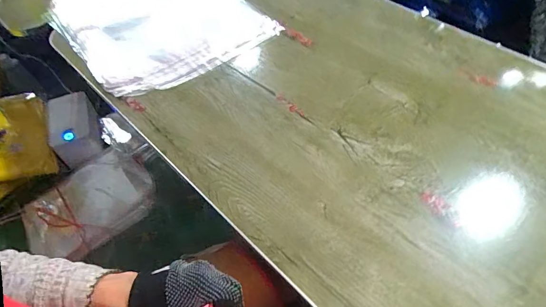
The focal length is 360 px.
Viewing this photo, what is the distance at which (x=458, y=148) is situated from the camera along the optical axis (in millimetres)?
544

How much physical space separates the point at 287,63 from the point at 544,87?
451 mm

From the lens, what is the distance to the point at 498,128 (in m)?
0.57

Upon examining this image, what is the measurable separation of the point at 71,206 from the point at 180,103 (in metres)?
0.62

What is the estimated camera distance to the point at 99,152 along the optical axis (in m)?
1.07

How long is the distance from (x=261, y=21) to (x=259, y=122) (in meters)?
0.27

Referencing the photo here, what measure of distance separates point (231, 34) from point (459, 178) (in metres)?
0.54

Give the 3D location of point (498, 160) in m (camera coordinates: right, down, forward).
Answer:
(0.335, 0.010, 0.529)

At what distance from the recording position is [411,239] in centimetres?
46.7

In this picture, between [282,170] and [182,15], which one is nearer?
[282,170]

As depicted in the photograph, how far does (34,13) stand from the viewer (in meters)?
0.85

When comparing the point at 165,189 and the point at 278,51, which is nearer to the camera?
the point at 278,51

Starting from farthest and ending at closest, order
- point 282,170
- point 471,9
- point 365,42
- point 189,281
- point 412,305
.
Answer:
point 471,9
point 365,42
point 282,170
point 412,305
point 189,281

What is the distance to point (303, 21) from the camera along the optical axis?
29.65 inches

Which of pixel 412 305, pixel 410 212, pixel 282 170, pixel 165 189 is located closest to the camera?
pixel 412 305

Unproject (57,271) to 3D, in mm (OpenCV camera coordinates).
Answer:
(-224, 123, 371)

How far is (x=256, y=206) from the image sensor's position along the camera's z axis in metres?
0.51

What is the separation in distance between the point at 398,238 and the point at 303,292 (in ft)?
0.47

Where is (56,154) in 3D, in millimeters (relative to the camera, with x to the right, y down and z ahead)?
(-637, 2, 1049)

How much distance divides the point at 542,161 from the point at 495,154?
63 millimetres

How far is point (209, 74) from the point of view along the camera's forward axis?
66.4 centimetres

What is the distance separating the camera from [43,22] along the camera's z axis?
0.80 metres
